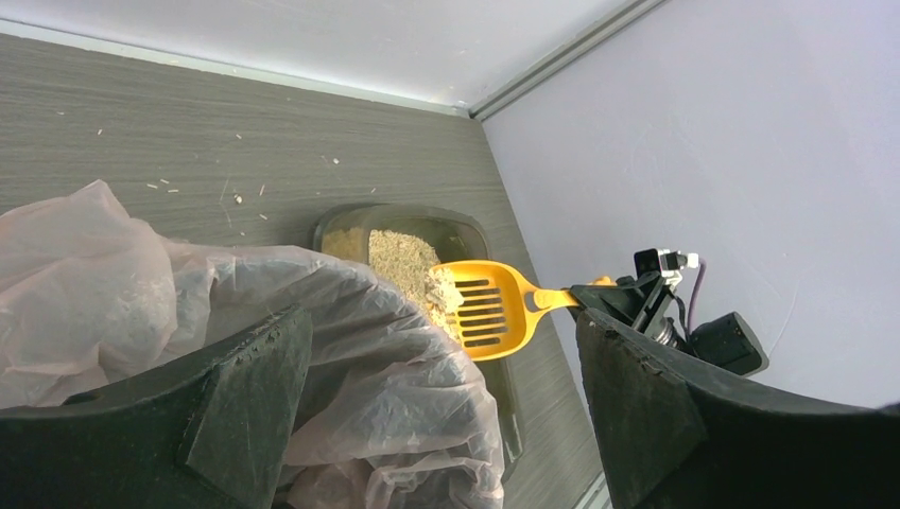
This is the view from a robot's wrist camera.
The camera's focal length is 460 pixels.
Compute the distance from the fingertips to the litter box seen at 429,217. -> About 15.7 inches.
